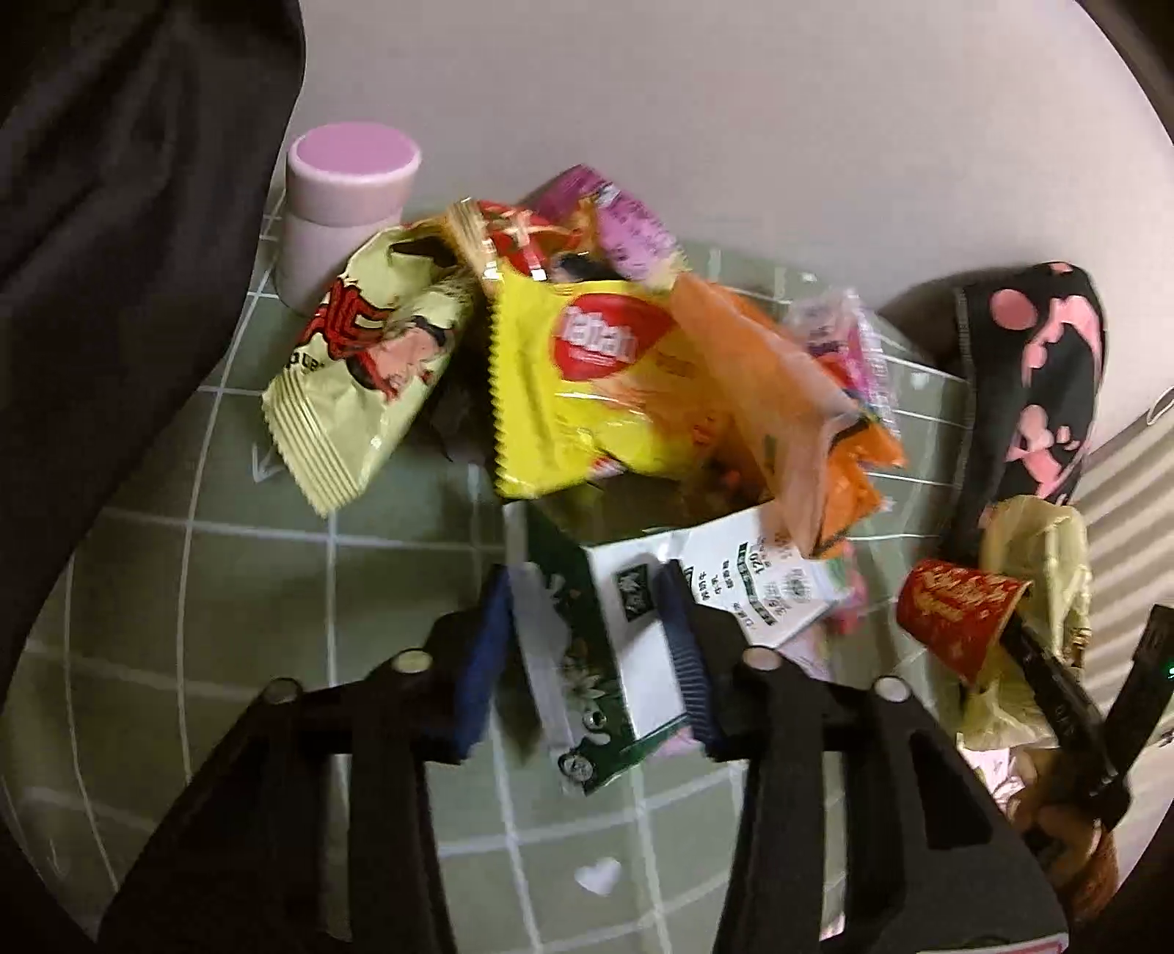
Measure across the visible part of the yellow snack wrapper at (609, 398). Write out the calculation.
Real size: about 6.2 cm
Edge pixels: (602, 281), (614, 472)
Size in pixels = sqrt((614 - 602)^2 + (472 - 281)^2) = 191 px
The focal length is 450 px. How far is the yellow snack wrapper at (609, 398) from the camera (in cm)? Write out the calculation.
Depth = focal length * real size / size in pixels = 450 * 6.2 / 191 = 14.6 cm
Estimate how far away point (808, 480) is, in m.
0.127
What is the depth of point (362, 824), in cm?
4.0
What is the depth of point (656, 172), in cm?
19.0
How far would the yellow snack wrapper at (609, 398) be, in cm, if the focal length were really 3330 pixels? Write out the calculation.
Depth = focal length * real size / size in pixels = 3330 * 6.2 / 191 = 108.1 cm
